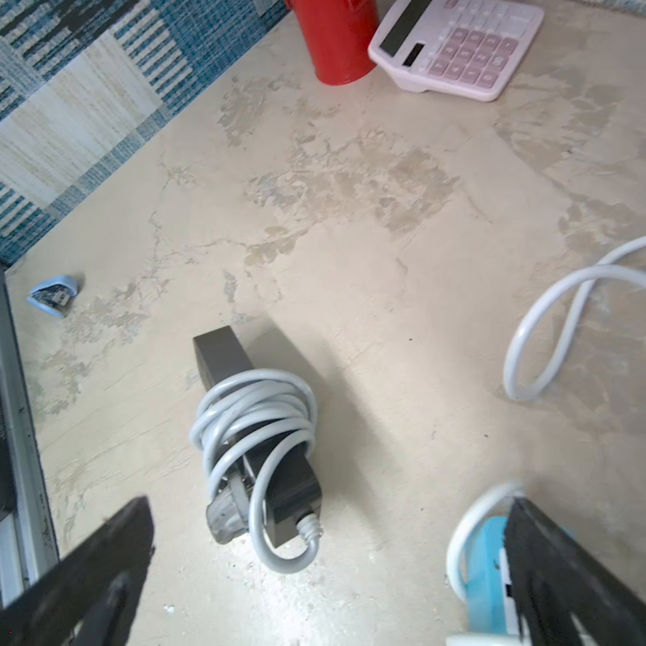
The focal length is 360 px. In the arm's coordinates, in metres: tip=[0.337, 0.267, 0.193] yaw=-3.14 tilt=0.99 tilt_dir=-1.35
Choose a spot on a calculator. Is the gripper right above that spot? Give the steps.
Calculator: pixel (445, 46)
Spot straight below the gripper: (412, 530)
Gap right in the image ~ 0.079 m
Gap up in the image ~ 0.416 m
Image right, in the arm's axes = (cos(yaw), sin(yaw)) = (cos(-3.14), sin(-3.14)) = (-1.000, -0.002)
Image up, in the arm's axes = (-sin(yaw), cos(yaw)) = (0.002, -1.000)
Move = gap right * image right + gap up * image up = 0.079 * (-1.000, -0.002) + 0.416 * (0.002, -1.000) = (-0.078, -0.416) m
Goal = tip + move = (0.337, 0.267) + (-0.078, -0.416) = (0.259, -0.149) m
Distance to move = sqrt((-0.078)**2 + (-0.416)**2) = 0.423 m
Lined up (within 0.02 m)? 0.423 >= 0.02, so no
